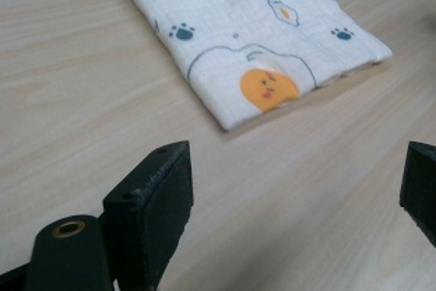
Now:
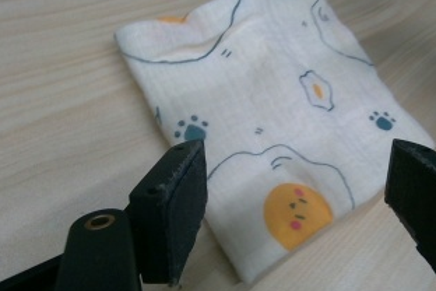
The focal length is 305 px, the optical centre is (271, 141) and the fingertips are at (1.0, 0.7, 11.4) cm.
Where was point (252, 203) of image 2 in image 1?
[231, 78]
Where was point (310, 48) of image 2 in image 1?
out of view
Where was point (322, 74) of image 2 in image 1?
[289, 5]
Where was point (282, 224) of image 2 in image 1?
[256, 94]
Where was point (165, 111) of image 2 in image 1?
[161, 21]
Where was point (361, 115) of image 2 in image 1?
[323, 30]
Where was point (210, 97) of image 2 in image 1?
[196, 13]
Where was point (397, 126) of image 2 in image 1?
[356, 38]
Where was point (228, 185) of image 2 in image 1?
[211, 64]
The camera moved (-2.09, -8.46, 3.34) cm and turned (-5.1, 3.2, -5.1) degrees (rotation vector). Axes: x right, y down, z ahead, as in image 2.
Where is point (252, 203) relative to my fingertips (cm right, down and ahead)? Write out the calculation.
Match in image 1: (231, 78)
Lens distortion: small
Corrected for the turn = (231, 78) rotated by (5.1, -3.2, 5.1) degrees = (220, 44)
Parallax in y = 44 - 203 = -159 px
Pixels from centre = 44 - 141 = -97 px
Depth = (focal length * move down - pixels from centre * move ahead) / parallax = (305 * (-8.46) - (-97) * 3.34) / (-159) = (-2580.3 - (-323.98)) / (-159) = -2256.32 / (-159) = 14.2 cm
Right of the camera = (x - centre x) * depth / focal length = (252 - 271) * 14.2 / 305 = -0.9 cm
Down from the camera = (y - centre y) * depth / focal length = (203 - 141) * 14.2 / 305 = 2.9 cm
Offset = (right, down, depth) - fingertips = (-0.9, 2.9, 14.2) - (1.0, 0.7, 11.4) = (-1.9, 2.2, 2.8) cm
Between the fingers? no
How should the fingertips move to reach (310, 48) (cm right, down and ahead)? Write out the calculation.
Match in image 1: out of view, so can't triangulate
Depth by eye: about 20.4 cm
Right of the camera = (x - centre x) * depth / focal length = (310 - 271) * 20.4 / 305 = 2.6 cm
Down from the camera = (y - centre y) * depth / focal length = (48 - 141) * 20.4 / 305 = -6.2 cm
Offset = (right, down, depth) - fingertips = (2.6, -6.2, 20.4) - (1.0, 0.7, 11.4) = (1.6, -6.9, 9.0) cm
Between the fingers? no
